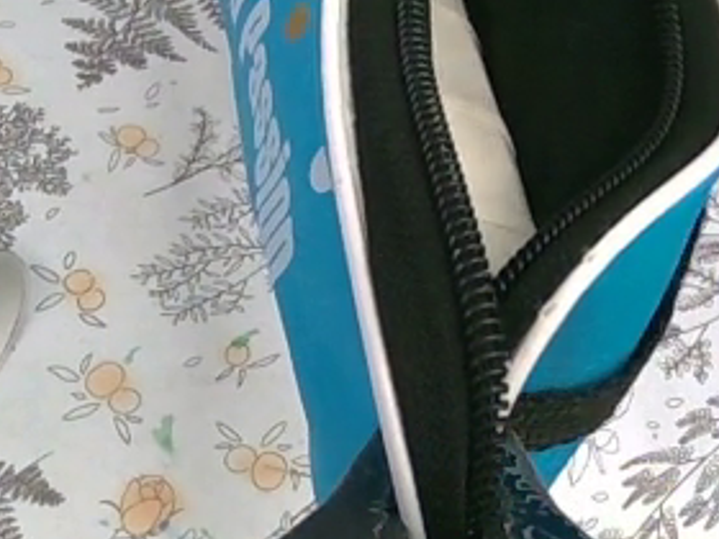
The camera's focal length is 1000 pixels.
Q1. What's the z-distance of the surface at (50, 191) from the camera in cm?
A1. 36.1

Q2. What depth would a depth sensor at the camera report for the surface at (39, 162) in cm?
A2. 36.6

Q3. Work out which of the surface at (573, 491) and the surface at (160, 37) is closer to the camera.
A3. surface at (573, 491)

